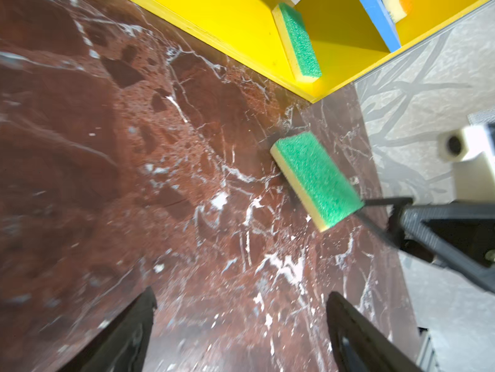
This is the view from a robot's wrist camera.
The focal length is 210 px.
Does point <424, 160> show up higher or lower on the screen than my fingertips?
higher
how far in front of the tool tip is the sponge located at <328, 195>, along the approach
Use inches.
approximately 6 inches
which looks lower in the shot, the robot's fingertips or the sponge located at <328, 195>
the robot's fingertips
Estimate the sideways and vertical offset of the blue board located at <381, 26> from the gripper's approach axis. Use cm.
18 centimetres right, 14 centimetres up
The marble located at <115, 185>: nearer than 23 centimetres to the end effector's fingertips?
yes
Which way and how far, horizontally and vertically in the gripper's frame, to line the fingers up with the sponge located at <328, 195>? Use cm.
11 centimetres right, 4 centimetres down
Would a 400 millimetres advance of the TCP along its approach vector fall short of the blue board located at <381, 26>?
no
